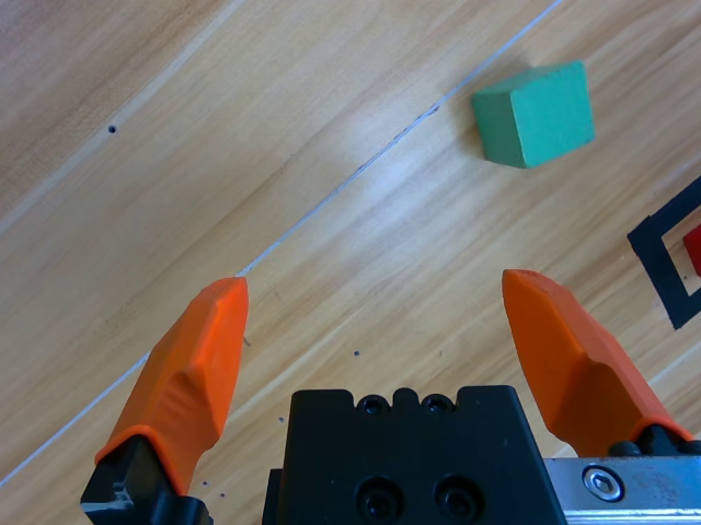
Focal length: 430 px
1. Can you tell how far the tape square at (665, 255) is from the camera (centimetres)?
Estimated at 30.3 cm.
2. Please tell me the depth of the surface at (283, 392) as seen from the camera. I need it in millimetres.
About 277 mm.
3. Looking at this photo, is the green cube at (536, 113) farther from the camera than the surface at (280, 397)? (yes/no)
no
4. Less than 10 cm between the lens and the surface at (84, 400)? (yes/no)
no
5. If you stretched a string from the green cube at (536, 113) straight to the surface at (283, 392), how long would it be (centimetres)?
The distance is about 21.6 cm.
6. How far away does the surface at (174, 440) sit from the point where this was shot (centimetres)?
Close to 8.6 cm.
